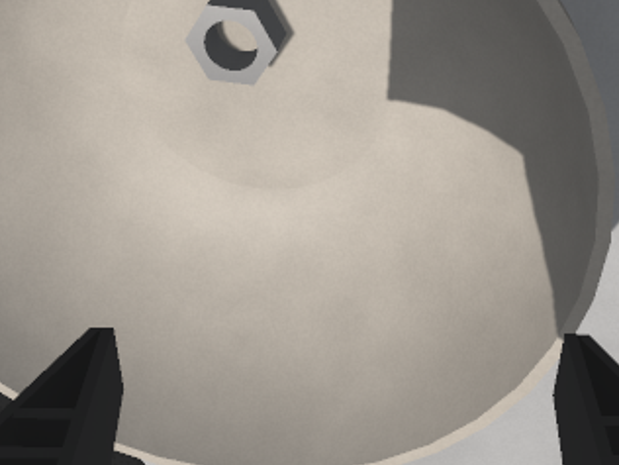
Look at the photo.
Compute the depth of the nut at pixel [224, 55] in camera coordinates. [inches] 10.4
Seen from the camera, which is farther off, the bowl at pixel [181, 197] or point [520, 161]? bowl at pixel [181, 197]
Point [63, 146]: less than 6 inches from camera? Answer yes or no. No
